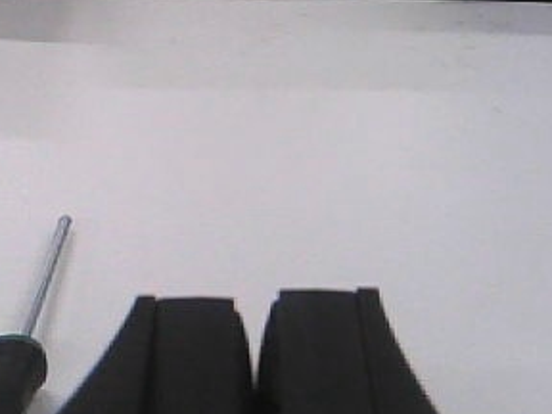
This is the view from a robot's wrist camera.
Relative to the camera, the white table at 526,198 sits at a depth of 51.1 centimetres.
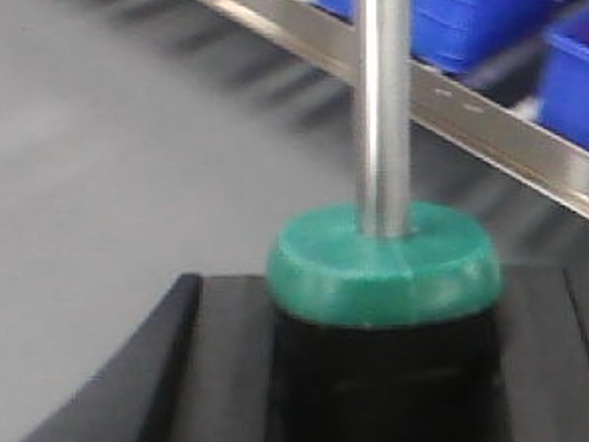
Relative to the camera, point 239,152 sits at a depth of 194.0 centimetres.
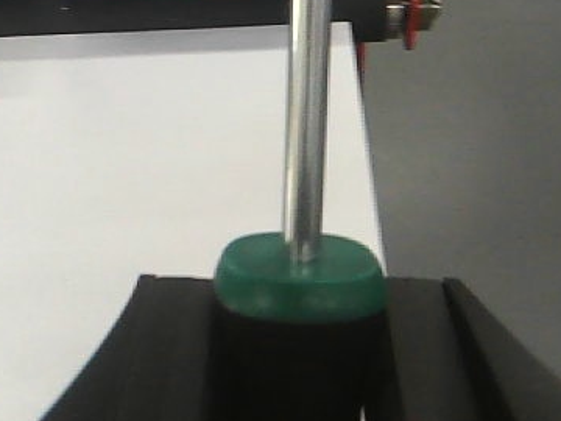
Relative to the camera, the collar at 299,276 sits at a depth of 9.6 centimetres.
